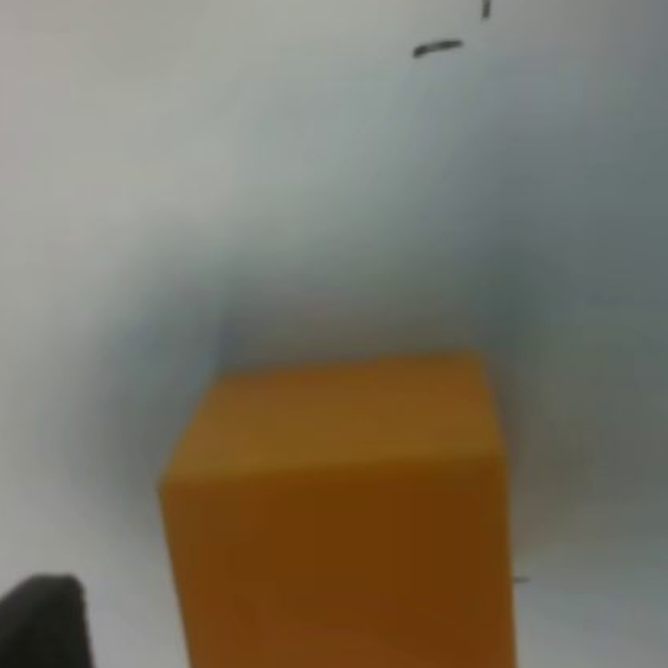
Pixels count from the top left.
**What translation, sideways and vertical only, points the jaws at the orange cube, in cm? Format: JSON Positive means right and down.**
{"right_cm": -0.6, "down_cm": -0.9}

